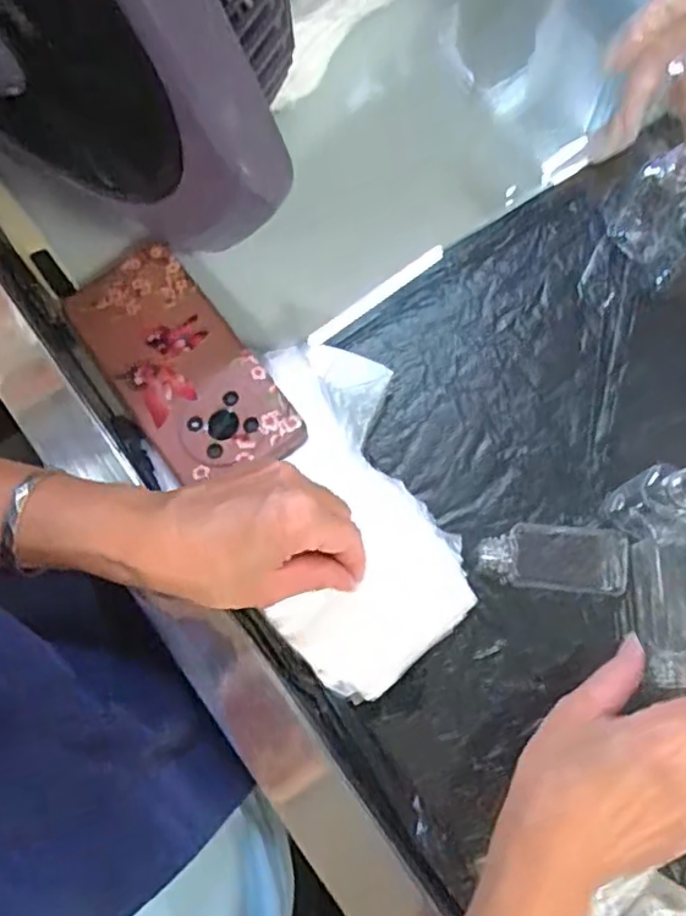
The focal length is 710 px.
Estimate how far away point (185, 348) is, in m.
0.414
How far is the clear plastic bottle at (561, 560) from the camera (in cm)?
40.8
